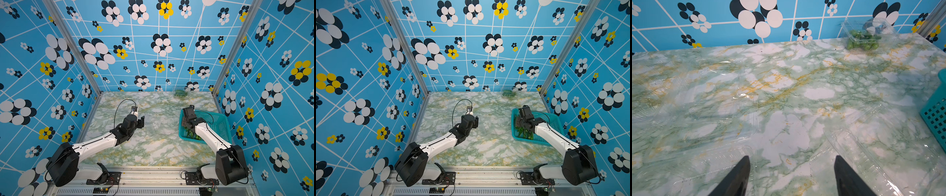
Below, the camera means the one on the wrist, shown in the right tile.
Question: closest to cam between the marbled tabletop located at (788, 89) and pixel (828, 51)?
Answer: marbled tabletop located at (788, 89)

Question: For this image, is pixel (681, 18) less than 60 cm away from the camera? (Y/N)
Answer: Y

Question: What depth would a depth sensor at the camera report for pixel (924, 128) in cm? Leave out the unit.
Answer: 28.9

